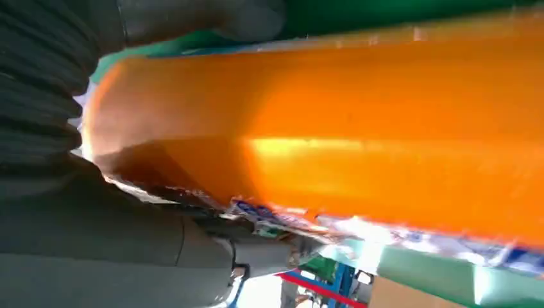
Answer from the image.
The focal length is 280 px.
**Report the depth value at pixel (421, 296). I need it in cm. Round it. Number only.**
67

